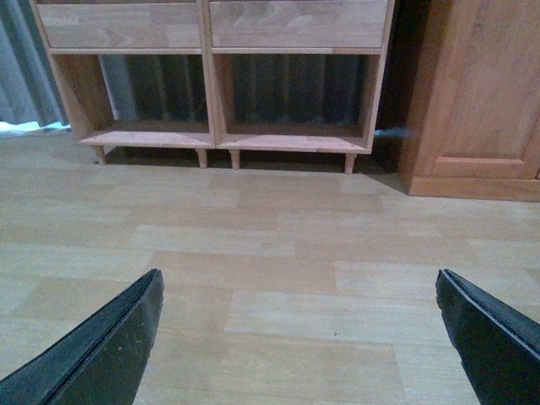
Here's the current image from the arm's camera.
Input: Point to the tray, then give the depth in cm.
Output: No tray visible
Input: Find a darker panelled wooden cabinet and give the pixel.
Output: (472, 94)
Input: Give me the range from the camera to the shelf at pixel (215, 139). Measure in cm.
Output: 128.9 cm
